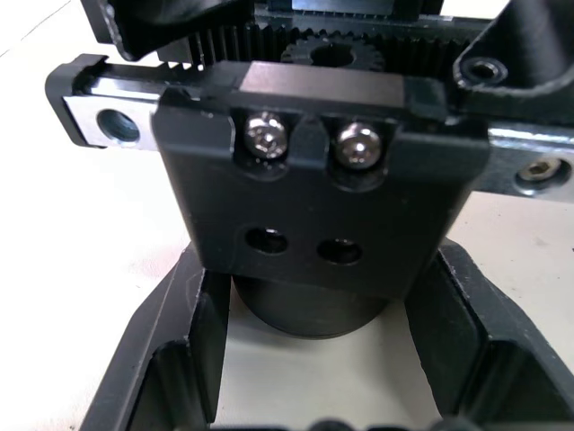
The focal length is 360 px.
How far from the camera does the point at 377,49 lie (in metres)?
0.060

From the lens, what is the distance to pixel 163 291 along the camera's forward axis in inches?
2.65

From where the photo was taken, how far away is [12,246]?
0.107 meters

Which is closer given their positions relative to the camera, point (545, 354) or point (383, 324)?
point (545, 354)

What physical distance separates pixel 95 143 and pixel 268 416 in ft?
0.221

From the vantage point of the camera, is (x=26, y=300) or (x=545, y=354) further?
(x=26, y=300)

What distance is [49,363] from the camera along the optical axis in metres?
0.086

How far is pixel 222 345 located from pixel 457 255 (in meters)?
0.051

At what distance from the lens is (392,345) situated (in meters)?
0.088

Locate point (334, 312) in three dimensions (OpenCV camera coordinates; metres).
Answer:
(0.010, 0.021, 0.077)

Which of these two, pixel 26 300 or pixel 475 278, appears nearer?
pixel 475 278

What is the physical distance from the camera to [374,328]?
91mm

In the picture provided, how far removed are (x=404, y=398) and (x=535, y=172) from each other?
0.056m

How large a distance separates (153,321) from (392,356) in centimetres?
5.8

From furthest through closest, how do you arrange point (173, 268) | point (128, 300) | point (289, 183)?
point (128, 300), point (173, 268), point (289, 183)

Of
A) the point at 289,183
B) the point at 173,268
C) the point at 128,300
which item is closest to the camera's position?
the point at 289,183

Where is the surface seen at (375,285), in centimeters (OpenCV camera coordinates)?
(1.5, 1.1, 5.8)

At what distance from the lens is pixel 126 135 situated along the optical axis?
6.1cm

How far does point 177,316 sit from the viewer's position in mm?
62

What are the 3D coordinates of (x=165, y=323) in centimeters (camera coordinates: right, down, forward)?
(-2.1, 1.8, 6.1)

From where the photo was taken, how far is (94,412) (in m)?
0.052

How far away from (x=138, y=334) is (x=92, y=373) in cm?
3.8

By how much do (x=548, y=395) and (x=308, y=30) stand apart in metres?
0.070
